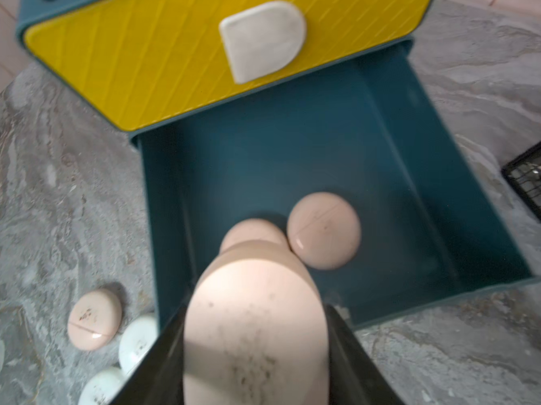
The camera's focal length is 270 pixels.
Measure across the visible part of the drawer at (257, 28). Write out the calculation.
True size ≈ 18.5 cm
Edge pixels: (19, 28), (413, 28)
Size in the image = 413 - 19 = 394 px
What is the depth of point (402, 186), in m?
0.201
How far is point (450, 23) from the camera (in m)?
0.350
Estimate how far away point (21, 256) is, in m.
0.314
